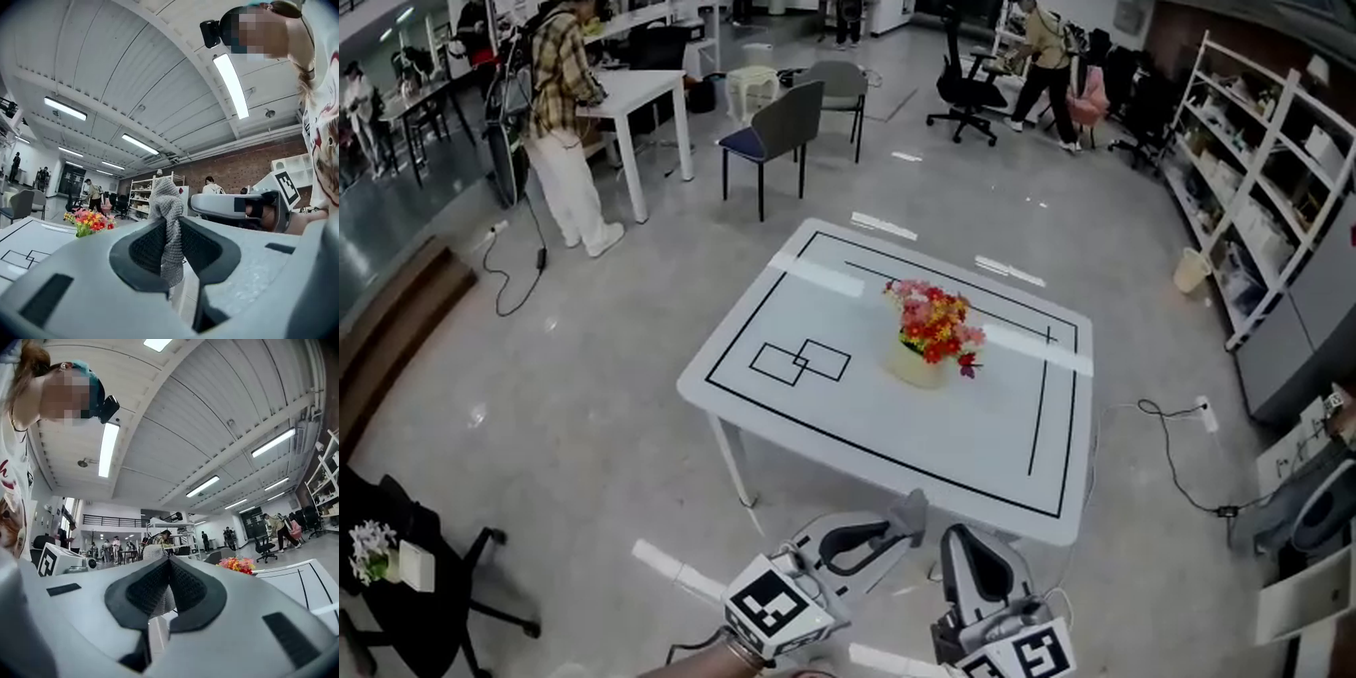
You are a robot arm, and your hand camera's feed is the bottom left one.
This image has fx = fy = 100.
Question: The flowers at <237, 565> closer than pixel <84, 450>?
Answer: Yes.

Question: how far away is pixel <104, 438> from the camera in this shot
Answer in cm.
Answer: 114.9 centimeters.

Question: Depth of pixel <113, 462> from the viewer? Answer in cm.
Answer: 199.3 centimeters.

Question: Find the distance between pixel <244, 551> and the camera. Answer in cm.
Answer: 396.7 centimeters.

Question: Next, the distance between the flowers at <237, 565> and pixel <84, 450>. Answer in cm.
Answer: 277.4 centimeters.

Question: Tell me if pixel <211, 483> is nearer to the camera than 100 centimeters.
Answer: No.

